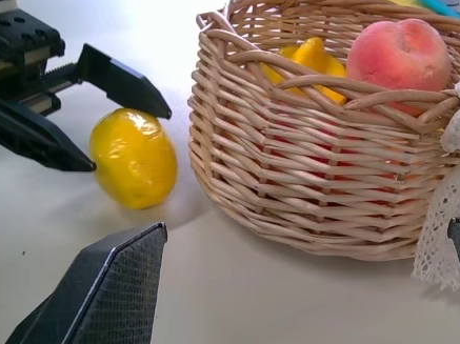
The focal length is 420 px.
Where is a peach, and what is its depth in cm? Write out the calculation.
Pixel: (398, 54)
Edges: (349, 51), (448, 56)
Apparent size = sqrt((448 - 349)^2 + (56 - 51)^2) = 99 px
Real size: about 6.3 cm
Distance = focal length * real size / apparent size = 420 * 6.3 / 99 = 26.7 cm
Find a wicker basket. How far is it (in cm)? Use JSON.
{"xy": [330, 165], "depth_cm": 19.7}
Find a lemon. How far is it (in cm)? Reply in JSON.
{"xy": [134, 157], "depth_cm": 24.6}
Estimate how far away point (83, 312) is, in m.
0.06
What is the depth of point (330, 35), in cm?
32.6
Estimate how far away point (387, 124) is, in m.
0.18
